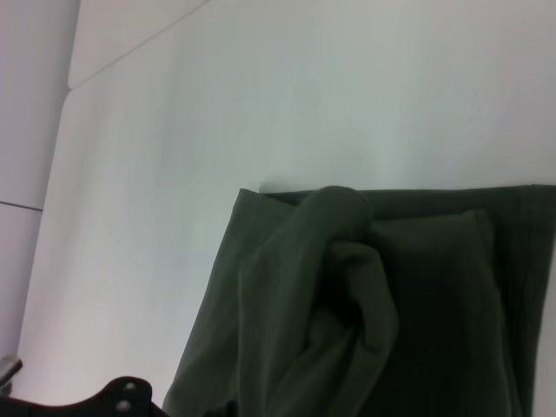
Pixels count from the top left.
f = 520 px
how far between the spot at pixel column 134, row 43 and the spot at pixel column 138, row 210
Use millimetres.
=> 241
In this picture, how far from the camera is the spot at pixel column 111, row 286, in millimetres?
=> 598
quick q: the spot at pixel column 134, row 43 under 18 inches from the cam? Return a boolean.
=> false
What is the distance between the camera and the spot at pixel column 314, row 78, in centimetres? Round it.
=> 40
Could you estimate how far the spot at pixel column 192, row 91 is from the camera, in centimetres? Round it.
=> 54
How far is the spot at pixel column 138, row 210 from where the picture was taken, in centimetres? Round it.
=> 58
